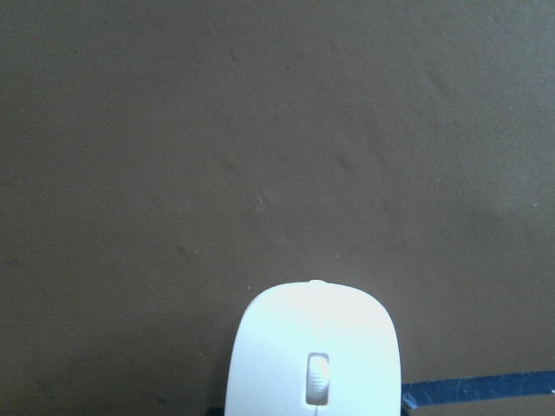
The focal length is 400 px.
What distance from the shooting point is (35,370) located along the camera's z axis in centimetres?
15.2

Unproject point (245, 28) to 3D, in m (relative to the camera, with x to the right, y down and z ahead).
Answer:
(-0.011, -0.065, 0.144)

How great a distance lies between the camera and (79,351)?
0.152 meters

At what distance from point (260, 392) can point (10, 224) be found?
0.356 ft

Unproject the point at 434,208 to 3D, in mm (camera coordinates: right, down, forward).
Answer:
(59, -1, 152)

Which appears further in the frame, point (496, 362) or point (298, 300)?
point (496, 362)

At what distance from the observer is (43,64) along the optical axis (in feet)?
0.469

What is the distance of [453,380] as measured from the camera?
6.14 inches

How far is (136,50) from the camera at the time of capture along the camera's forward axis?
143mm

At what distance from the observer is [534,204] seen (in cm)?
15.2

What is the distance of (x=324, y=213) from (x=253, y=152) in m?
0.035

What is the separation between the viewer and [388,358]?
0.122 metres

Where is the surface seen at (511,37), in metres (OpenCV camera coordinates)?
(0.085, -0.063, 0.147)

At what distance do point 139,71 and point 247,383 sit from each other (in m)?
0.111

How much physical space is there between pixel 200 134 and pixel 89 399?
10.9 cm

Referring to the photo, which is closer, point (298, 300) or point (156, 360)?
point (298, 300)

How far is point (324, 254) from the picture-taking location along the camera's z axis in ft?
0.498

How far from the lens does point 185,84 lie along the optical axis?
5.71 inches

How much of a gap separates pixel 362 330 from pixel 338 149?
64 millimetres

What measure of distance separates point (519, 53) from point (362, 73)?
59 millimetres
